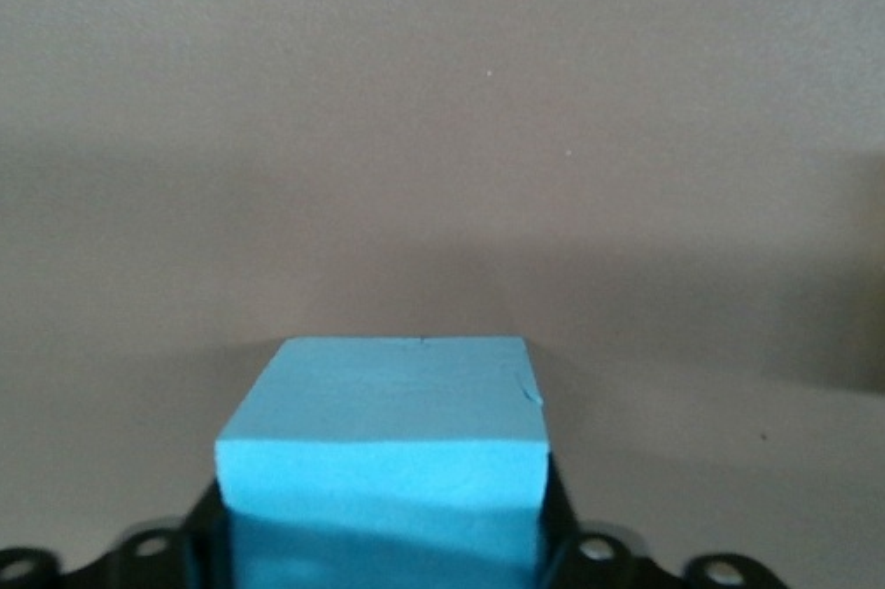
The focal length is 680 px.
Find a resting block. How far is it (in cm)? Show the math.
Pixel: (381, 461)
Edges: (223, 495), (542, 495)
Apparent size = 542 - 223 = 319 px
Real size ≈ 5.8 cm
Depth = focal length × real size / apparent size = 680 × 5.8 / 319 = 12.4 cm
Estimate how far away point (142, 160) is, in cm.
16.9
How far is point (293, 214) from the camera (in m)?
0.170
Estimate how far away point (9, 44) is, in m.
0.164
